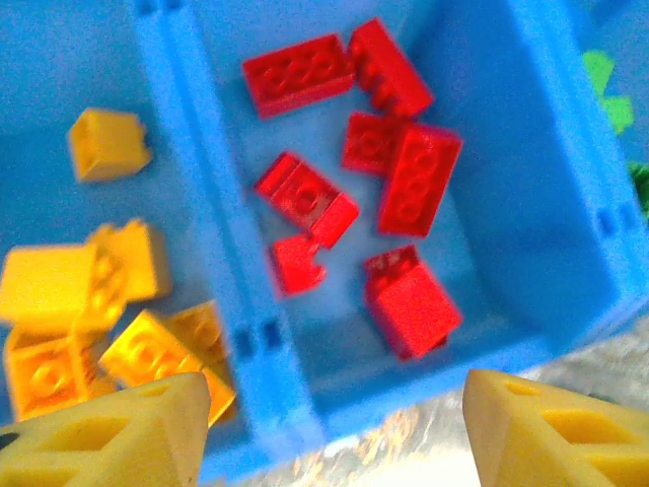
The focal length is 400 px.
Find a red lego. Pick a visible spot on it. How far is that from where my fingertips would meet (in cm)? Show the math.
Where the fingertips would meet: pixel (335, 393), depth ≈ 9.3 cm
Red lego: pixel (289, 78), depth ≈ 24.8 cm
Ahead = object depth − fingertip depth = 24.8 − 9.3 = 15.5 cm
Right of the fingertips ≈ -2.6 cm
Down from the fingertips ≈ -13.9 cm
Straight-line distance = √(ahead² + right² + down²) = √(15.5² + (-2.6)² + (-13.9)²) = 21.0 cm
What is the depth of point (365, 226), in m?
0.262
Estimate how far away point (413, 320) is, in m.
0.203
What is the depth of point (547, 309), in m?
0.211
